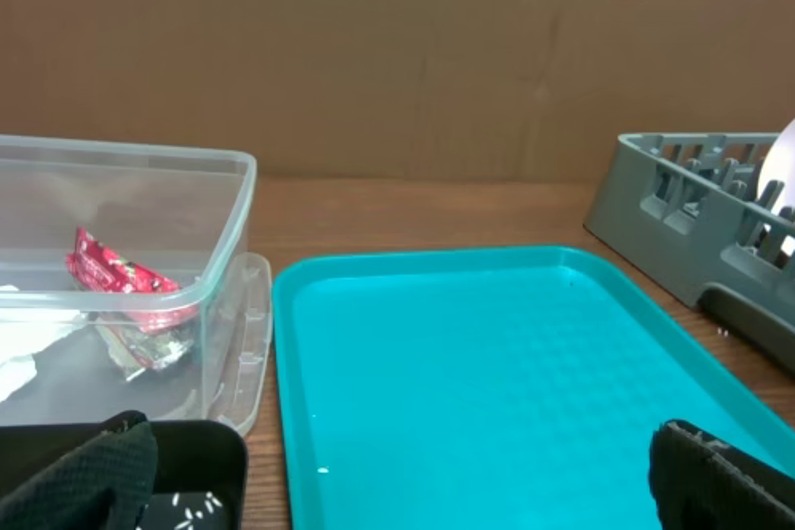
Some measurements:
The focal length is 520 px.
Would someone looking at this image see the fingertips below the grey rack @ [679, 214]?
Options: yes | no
yes
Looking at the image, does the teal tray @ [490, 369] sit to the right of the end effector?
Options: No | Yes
Yes
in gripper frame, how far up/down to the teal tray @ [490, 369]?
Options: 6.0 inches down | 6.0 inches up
6.0 inches down
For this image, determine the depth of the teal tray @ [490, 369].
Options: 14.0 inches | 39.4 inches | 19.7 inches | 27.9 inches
14.0 inches
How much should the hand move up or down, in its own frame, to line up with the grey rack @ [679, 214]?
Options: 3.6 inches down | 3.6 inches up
3.6 inches down
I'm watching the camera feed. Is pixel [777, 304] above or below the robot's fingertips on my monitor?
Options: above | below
above
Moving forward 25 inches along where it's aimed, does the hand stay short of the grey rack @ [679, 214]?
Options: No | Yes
No
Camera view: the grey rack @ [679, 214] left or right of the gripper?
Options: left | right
right
